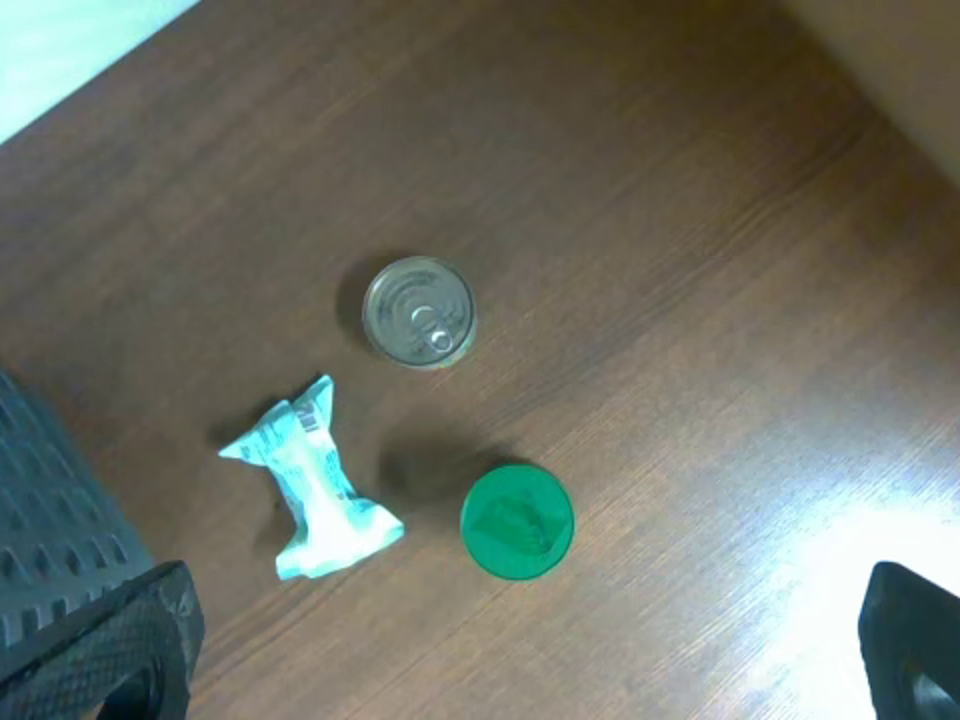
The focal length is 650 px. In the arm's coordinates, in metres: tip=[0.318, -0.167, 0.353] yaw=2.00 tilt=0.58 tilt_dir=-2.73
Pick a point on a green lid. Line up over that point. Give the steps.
Green lid: at (521, 517)
Where the gripper would land: (528, 495)
Gap right in the picture ≈ -0.004 m
Gap up in the picture ≈ -0.013 m
Picture right, in the arm's axes = (cos(yaw), sin(yaw)) = (cos(2.00), sin(2.00)) = (-0.416, 0.909)
Picture up, in the arm's axes = (-sin(yaw), cos(yaw)) = (-0.909, -0.416)
Move = gap right × picture right + gap up × picture up = -0.004 × (-0.416, 0.909) + (-0.013) × (-0.909, -0.416) = (0.013, 0.002) m
Target = tip + move = (0.318, -0.167) + (0.013, 0.002) = (0.331, -0.165) m
Distance to move = √(0.013² + 0.002²) = 0.013 m
Already lined up (within 0.02 m)? 0.013 < 0.02, so yes
